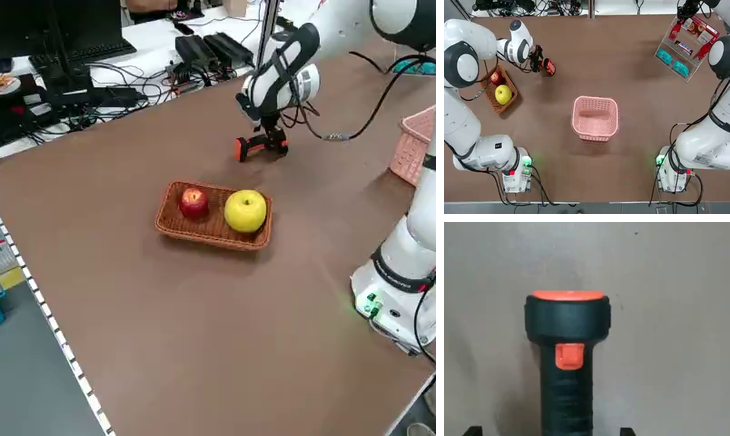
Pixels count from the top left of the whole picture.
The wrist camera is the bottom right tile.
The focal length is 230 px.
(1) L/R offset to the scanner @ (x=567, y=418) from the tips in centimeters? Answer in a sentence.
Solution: Measured sideways from the fingers, the position of the scanner @ (x=567, y=418) is 1.0 centimetres to the right.
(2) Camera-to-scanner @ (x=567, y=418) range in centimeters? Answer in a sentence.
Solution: The z-distance from the camera to the scanner @ (x=567, y=418) is 13.2 centimetres.
